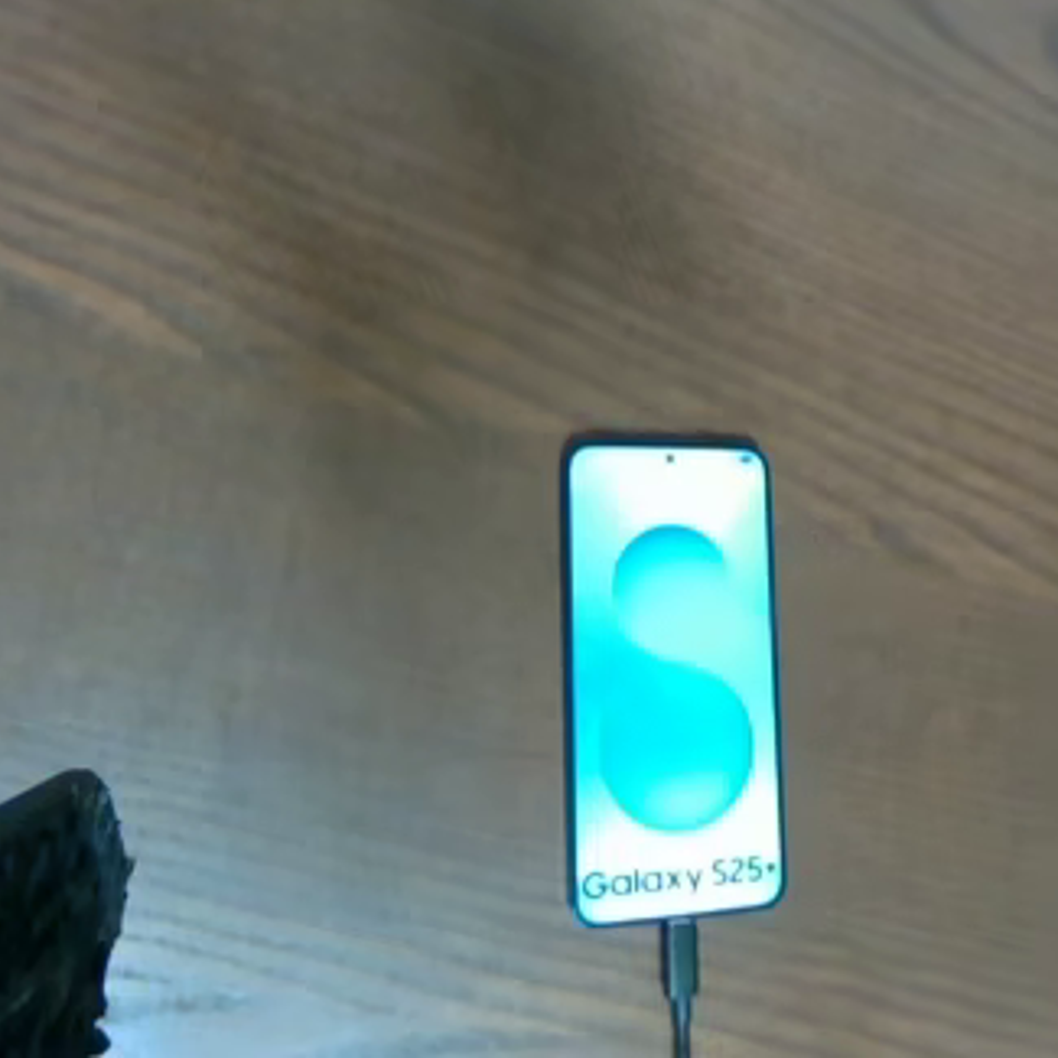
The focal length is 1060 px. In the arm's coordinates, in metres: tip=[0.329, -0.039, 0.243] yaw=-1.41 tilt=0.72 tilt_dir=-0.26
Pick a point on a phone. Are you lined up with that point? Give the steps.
Phone: at (665, 493)
Going straight down, the gripper lands at: (347, 723)
Error right in the image ≈ 0.101 m
Error up in the image ≈ 0.077 m
Image right, in the arm's axes = (cos(yaw), sin(yaw)) = (cos(-1.41), sin(-1.41)) = (0.160, -0.987)
Image up, in the arm's axes = (-sin(yaw), cos(yaw)) = (0.987, 0.160)
Move = error right × image right + error up × image up = 0.101 × (0.160, -0.987) + 0.077 × (0.987, 0.160) = (0.092, -0.087) m
Goal = tip + move = (0.329, -0.039) + (0.092, -0.087) = (0.421, -0.126) m
Distance to move = √(0.092² + (-0.087)²) = 0.127 m
Lined up (within 0.02 m)? 0.127 ≥ 0.02, so no
